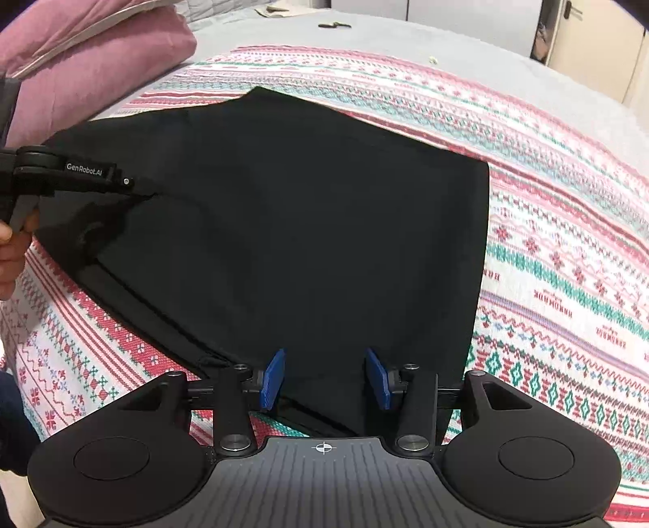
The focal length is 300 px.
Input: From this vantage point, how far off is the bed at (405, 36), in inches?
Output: approximately 25.5 inches
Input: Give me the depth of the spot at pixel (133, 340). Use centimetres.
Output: approximately 15.2 centimetres
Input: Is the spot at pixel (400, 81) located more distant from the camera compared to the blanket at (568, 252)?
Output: yes
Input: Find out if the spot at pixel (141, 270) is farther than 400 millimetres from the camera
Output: no
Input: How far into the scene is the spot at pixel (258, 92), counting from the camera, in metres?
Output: approximately 0.318 metres
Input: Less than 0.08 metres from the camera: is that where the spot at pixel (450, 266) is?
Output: no
